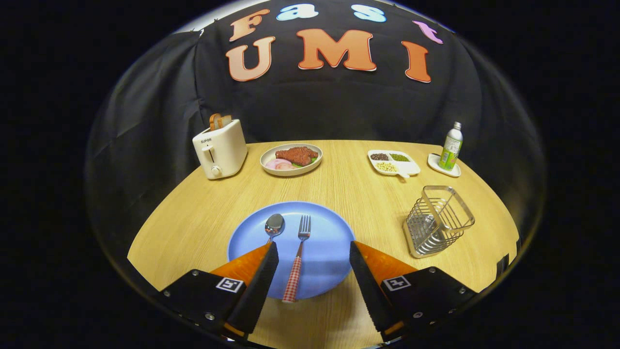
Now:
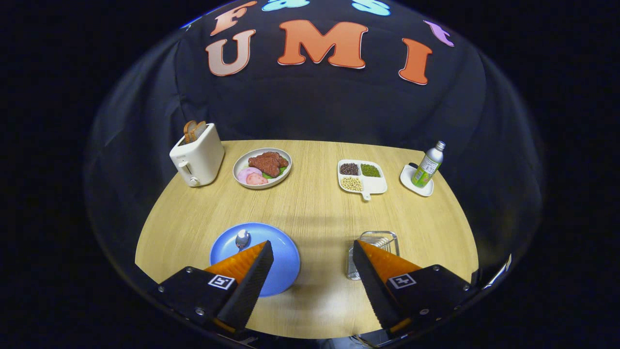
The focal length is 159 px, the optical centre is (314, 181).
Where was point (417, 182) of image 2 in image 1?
[444, 164]
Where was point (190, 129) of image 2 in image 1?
[216, 119]
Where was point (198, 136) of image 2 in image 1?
[225, 125]
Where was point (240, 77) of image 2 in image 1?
[261, 82]
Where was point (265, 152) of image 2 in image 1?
[292, 147]
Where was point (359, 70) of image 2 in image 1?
[371, 72]
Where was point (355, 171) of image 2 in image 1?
[386, 158]
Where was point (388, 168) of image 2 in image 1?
[415, 156]
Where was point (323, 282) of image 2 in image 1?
hidden
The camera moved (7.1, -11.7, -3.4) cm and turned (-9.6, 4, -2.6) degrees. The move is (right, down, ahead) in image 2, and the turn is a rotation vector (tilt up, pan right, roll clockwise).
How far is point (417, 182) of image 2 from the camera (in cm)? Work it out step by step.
Match in image 1: (444, 164)
Lens distortion: too large to triangulate
Depth ≈ 44.5 cm
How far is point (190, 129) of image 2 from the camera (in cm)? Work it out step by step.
Match in image 1: (216, 119)
Lens distortion: too large to triangulate
Depth ≈ 39.1 cm
